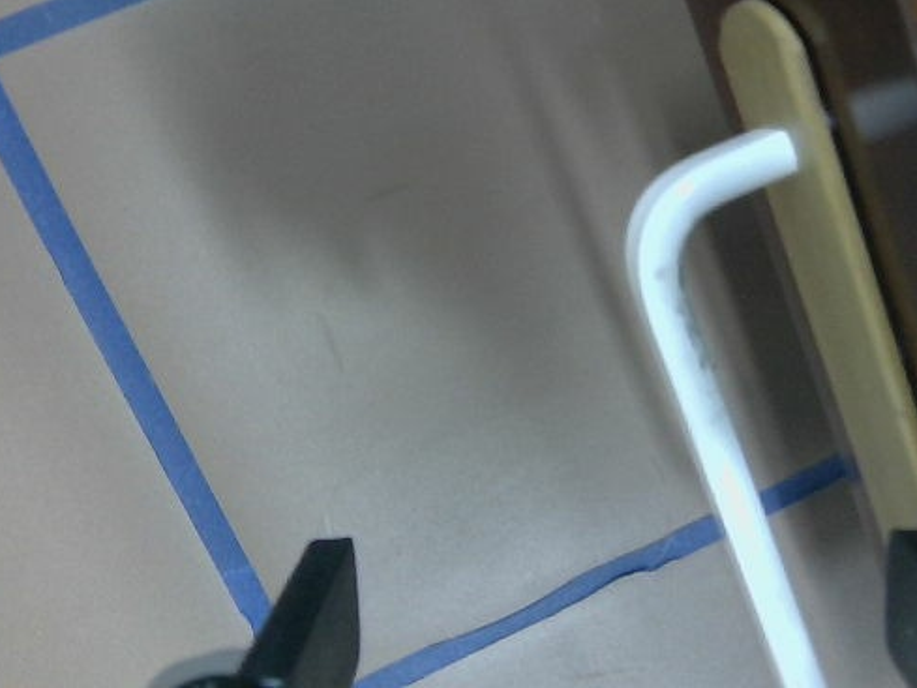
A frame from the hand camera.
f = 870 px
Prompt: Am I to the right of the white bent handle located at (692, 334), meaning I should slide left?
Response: Nope.

